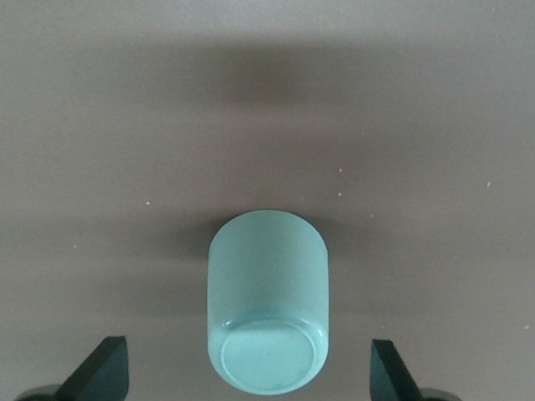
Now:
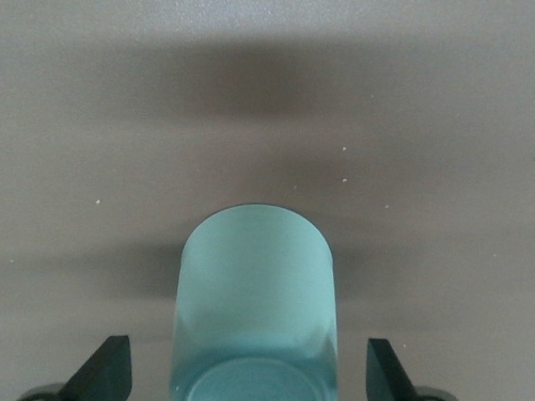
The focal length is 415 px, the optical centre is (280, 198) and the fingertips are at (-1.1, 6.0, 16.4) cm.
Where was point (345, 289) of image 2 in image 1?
[337, 273]
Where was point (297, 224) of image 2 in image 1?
[300, 226]
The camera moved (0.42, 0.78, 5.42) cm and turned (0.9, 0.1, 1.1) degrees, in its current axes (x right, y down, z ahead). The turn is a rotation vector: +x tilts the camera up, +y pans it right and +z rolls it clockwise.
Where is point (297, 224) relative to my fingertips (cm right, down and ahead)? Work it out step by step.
Same point in image 1: (300, 226)
Lens distortion: small
Without the rotation = (300, 226) rotated by (-0.9, -0.1, -1.1) degrees = (300, 232)
Parallax in y = 232 − 224 = 8 px, too small to triangulate
Depth by eye ≈ 19.3 cm
Right of the camera = (x − centre x) × depth ÷ focal length = (297 − 280) × 19.3 ÷ 415 = 0.8 cm
Down from the camera = (y − centre y) × depth ÷ focal length = (224 − 198) × 19.3 ÷ 415 = 1.2 cm
From the fingertips = (right, down, depth) − fingertips = (0.8, 1.2, 19.3) − (-1.1, 6.0, 16.4) = (1.9, -4.8, 2.9) cm
Between the fingers? no
